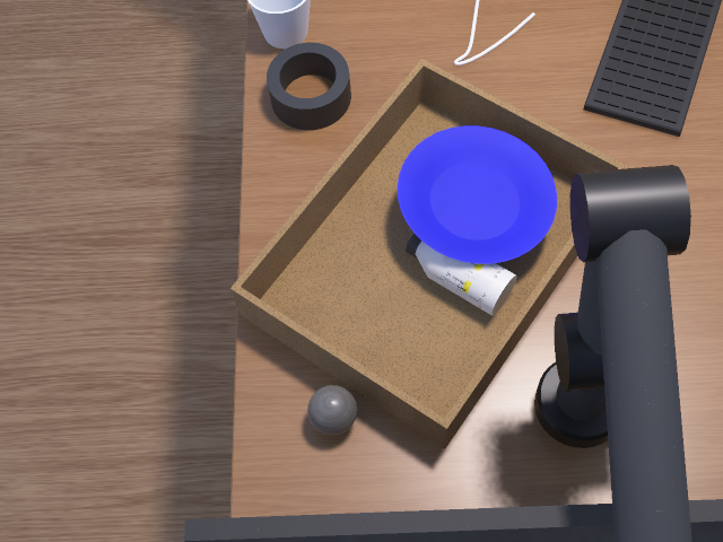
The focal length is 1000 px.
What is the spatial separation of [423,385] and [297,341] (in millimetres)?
156

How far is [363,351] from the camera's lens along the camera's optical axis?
3.937ft

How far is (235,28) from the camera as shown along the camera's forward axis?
2.472 meters

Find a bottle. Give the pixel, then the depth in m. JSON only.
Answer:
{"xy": [465, 277], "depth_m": 1.180}

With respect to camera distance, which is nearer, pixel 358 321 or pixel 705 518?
pixel 705 518

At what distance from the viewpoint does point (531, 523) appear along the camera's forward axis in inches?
36.28

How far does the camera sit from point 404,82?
1287 millimetres

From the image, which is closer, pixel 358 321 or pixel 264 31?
pixel 358 321

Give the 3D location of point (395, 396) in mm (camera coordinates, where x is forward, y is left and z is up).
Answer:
(1100, -38, -138)

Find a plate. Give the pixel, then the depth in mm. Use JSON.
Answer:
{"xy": [477, 194], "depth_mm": 1236}

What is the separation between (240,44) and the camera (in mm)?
2449

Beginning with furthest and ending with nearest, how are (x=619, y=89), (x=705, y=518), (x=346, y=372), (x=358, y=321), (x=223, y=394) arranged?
(x=223, y=394), (x=619, y=89), (x=358, y=321), (x=346, y=372), (x=705, y=518)

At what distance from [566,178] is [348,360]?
15.59 inches

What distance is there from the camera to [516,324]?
112.8 cm

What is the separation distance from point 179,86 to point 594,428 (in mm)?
1590

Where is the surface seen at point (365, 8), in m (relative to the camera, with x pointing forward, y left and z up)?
(1.443, -0.006, 0.378)

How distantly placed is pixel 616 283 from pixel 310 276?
1.652 ft

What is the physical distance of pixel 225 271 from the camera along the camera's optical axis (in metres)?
2.169

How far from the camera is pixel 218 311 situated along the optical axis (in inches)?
83.74
